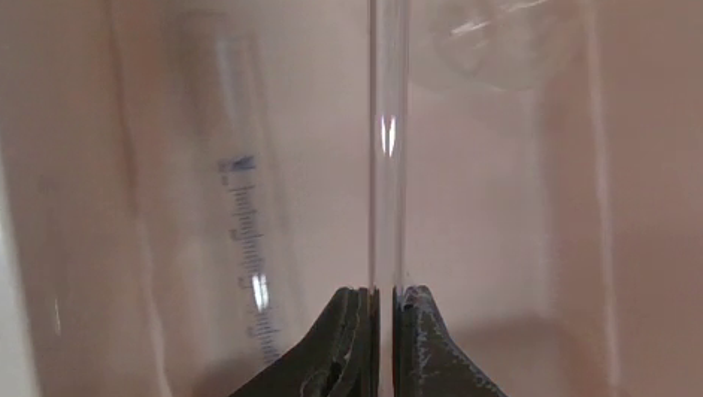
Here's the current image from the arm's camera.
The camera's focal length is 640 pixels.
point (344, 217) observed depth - 27.9 centimeters
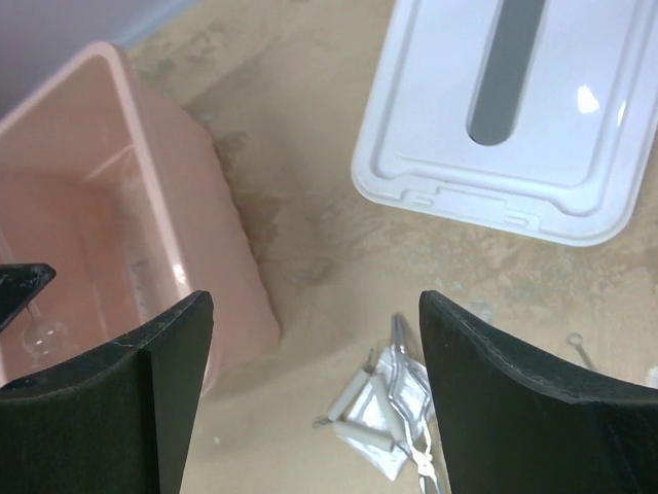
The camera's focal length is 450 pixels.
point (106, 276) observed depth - 48.9 centimeters
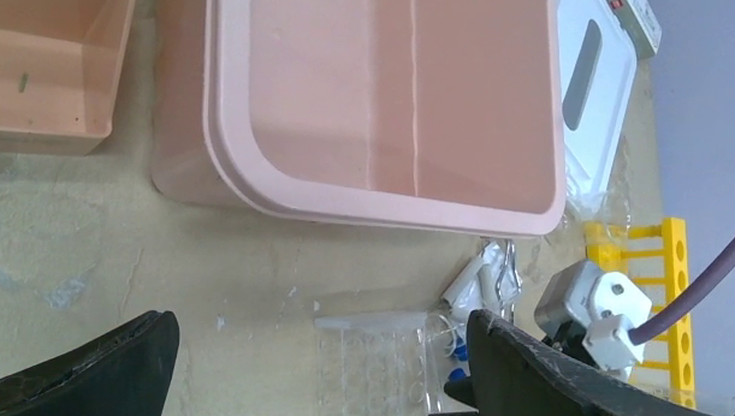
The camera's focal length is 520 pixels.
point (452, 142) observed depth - 35.1 centimeters
